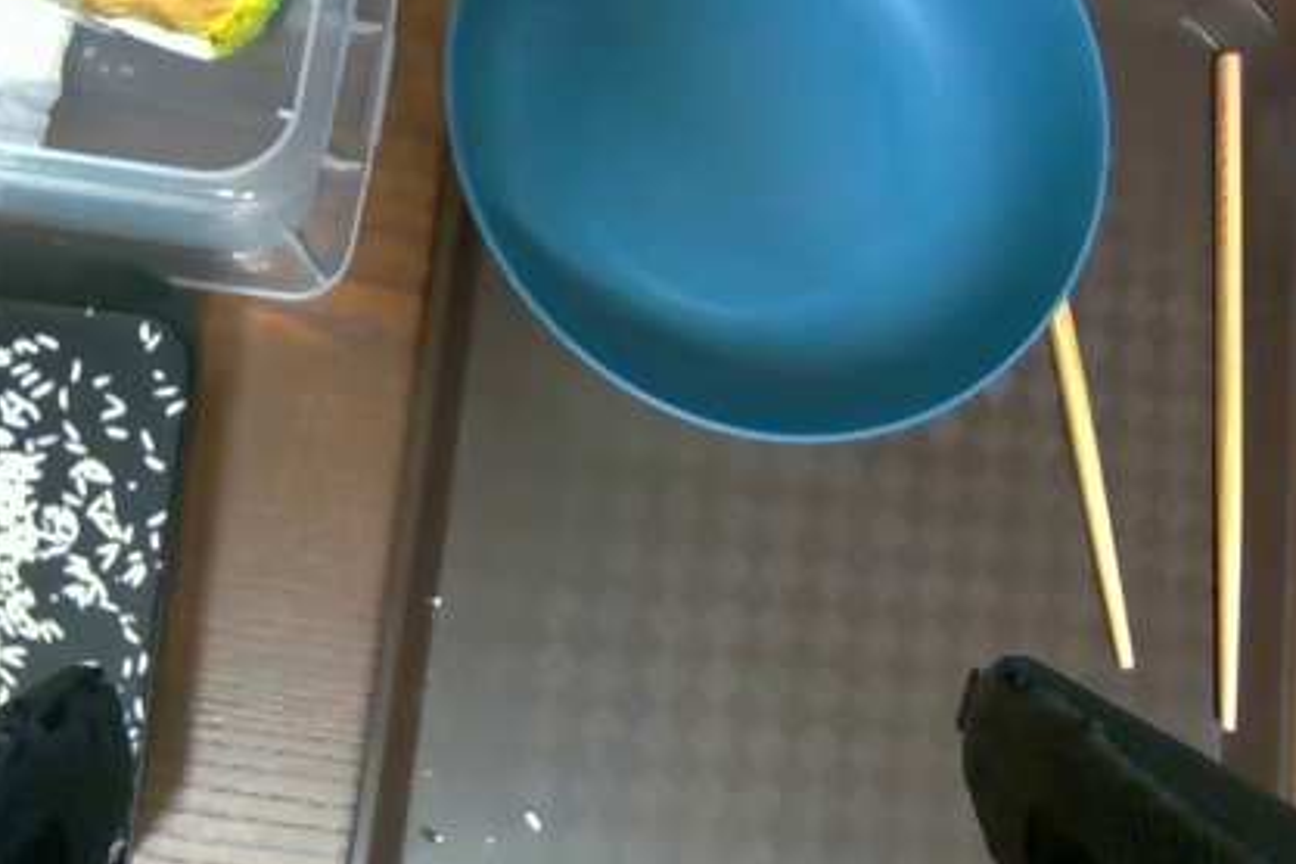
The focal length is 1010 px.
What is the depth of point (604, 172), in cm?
32.8
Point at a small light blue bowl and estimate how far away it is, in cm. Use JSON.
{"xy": [784, 119], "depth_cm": 34.1}
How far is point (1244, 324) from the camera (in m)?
0.360
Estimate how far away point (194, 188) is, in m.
0.252
